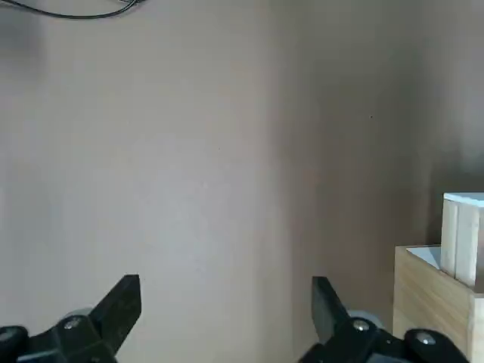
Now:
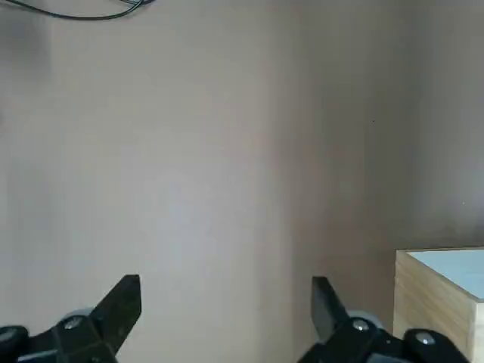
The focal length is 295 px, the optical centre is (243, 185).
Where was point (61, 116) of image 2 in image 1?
[58, 115]
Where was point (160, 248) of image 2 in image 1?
[159, 247]
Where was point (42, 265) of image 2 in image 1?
[41, 265]
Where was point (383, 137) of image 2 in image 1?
[382, 133]
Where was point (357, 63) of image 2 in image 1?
[354, 59]
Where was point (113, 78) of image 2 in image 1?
[109, 77]
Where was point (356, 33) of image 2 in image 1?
[353, 29]
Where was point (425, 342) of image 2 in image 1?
on the gripper
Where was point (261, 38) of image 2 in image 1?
[257, 35]
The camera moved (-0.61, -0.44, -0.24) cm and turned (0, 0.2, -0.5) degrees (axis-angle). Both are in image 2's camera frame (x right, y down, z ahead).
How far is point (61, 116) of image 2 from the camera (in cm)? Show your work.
In image 1: (58, 115)
Lens distortion: small
With the camera's turn undone = (58, 115) rotated by (0, -0.2, 0.5) degrees = (57, 113)
Shift in x = 57 - 61 = -4 px, too small to triangulate
Depth ~ 56.1 cm
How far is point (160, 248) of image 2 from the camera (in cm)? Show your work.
In image 1: (159, 247)
Lens distortion: small
With the camera's turn undone = (159, 247) rotated by (0, -0.2, 0.5) degrees = (157, 246)
Shift in x = 157 - 160 = -3 px, too small to triangulate
Depth ~ 59.7 cm
